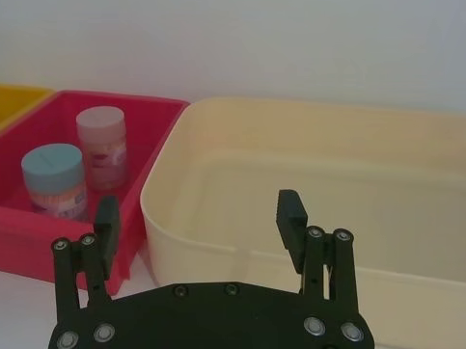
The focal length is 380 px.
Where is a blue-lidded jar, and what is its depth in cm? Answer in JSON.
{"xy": [52, 167], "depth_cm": 30.5}
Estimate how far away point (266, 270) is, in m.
0.23
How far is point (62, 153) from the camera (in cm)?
32.2
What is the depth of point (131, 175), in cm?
43.2
